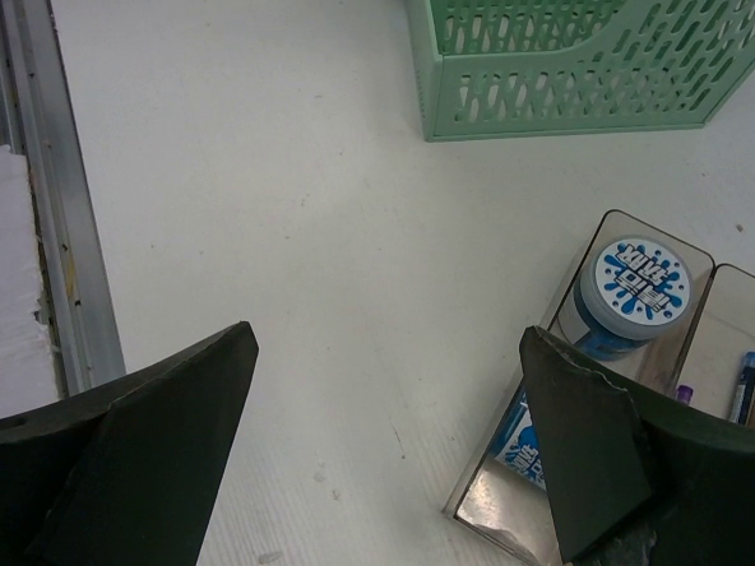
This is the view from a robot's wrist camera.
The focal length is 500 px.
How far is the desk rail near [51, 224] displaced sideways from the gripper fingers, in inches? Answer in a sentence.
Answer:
Centering the tool tip on the desk rail near [51, 224] calls for a sideways translation of 11 inches left.
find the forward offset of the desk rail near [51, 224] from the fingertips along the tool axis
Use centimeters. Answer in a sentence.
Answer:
Moving straight along its axis, the tool tip reaches the level of the desk rail near [51, 224] after 20 centimeters.
